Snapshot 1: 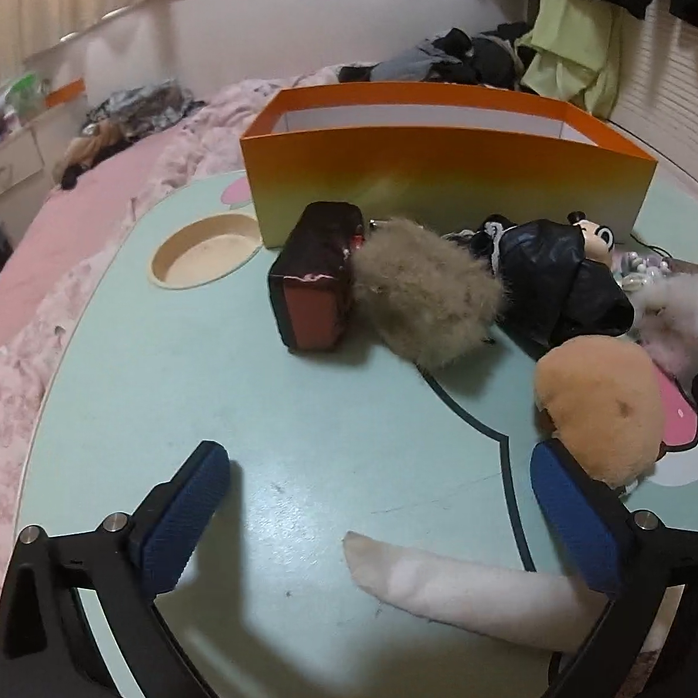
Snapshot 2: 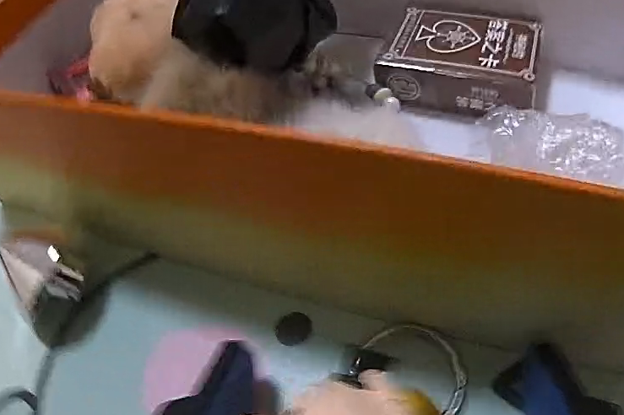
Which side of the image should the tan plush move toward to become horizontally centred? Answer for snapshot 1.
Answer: Left
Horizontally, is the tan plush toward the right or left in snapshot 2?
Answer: Left
